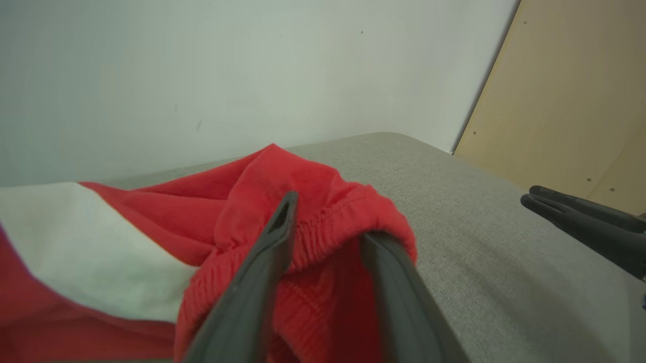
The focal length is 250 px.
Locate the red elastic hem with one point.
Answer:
(323, 237)

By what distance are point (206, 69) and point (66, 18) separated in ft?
0.601

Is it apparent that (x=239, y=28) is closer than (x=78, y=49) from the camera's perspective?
No

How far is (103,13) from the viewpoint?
0.307 meters

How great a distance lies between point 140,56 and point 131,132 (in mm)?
118

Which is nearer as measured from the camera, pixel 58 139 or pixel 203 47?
pixel 58 139

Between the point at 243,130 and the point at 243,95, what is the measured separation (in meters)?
0.070

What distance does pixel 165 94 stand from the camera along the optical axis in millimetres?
395

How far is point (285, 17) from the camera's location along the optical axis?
442mm

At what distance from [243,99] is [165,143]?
0.163m

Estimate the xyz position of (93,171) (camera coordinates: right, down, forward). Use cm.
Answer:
(-35.8, -3.4, 36.9)

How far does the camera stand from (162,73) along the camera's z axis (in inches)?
14.99

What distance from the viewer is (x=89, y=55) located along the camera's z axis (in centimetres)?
31.5

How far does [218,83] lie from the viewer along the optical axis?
1.443 ft

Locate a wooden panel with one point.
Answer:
(571, 91)

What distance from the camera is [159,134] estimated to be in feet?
1.354

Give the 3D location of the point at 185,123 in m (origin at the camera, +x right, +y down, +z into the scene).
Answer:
(-0.244, -0.125, 0.432)

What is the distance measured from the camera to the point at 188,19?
0.372 m
